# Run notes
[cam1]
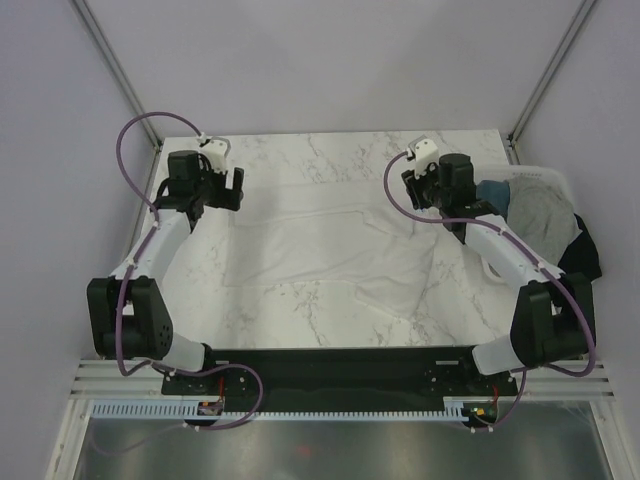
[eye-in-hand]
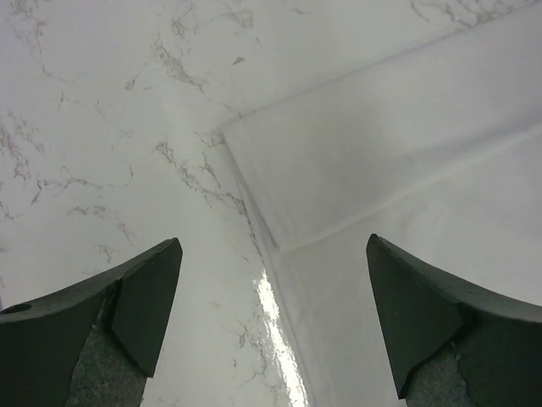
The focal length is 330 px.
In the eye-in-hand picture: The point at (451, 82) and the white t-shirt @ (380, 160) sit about 10.0 centimeters from each other.
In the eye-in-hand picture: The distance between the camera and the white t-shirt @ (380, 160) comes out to 30.5 centimeters.
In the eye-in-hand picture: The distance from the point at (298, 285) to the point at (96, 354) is 23.2 centimeters.
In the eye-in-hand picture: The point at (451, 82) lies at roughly 30.6 centimeters from the camera.
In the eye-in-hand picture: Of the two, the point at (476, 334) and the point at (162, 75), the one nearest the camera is the point at (476, 334).
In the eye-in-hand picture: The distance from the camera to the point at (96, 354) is 8.1 centimeters.
